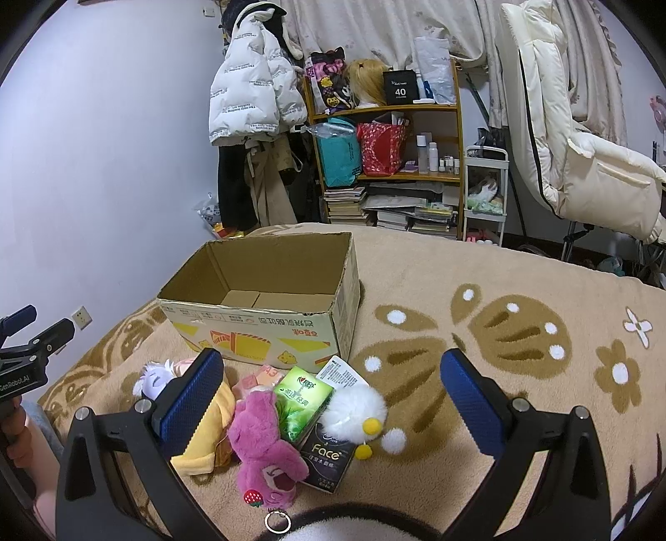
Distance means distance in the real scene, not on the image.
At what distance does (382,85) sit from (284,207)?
78.6cm

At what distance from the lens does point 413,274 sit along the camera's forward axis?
1.417 ft

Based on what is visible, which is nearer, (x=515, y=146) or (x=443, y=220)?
(x=515, y=146)

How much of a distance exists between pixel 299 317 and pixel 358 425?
0.11 meters

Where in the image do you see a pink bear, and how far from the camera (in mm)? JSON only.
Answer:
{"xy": [266, 449], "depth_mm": 175}

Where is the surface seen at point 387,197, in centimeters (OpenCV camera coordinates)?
(27.3, -38.0, 119.6)

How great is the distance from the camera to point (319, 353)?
0.27m

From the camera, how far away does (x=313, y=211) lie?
136.1 cm

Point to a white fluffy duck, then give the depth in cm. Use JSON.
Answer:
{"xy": [357, 409], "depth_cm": 20.8}

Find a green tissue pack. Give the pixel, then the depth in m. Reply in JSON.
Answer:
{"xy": [301, 401], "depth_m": 0.239}

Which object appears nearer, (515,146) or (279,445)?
(279,445)

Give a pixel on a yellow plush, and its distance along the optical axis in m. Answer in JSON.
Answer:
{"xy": [207, 436], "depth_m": 0.181}

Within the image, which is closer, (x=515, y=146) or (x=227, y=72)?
(x=515, y=146)

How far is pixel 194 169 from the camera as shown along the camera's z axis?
3.873 feet

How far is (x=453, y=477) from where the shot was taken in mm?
162

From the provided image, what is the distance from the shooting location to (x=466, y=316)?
32.7cm

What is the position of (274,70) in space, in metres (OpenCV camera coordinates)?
(-0.254, -0.909, 0.852)

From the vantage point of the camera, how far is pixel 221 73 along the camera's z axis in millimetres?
772

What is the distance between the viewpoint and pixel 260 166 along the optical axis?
3.774ft

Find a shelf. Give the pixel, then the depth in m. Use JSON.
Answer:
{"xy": [409, 177], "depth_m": 1.053}

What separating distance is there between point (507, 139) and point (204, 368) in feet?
4.21

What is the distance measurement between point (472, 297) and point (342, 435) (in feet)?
0.92
